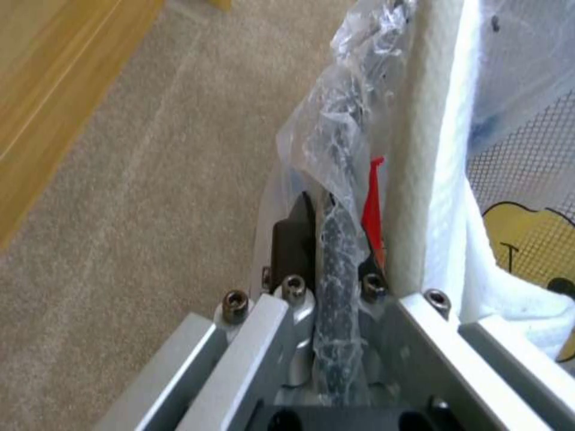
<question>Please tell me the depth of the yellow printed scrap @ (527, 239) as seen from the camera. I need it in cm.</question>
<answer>The camera is 21.0 cm from the yellow printed scrap @ (527, 239).</answer>
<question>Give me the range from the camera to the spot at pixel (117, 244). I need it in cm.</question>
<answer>About 44.5 cm.</answer>
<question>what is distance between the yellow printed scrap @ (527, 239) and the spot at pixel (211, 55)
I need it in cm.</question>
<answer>Best guess: 59.7 cm.</answer>
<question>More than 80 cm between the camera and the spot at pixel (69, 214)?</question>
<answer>no</answer>
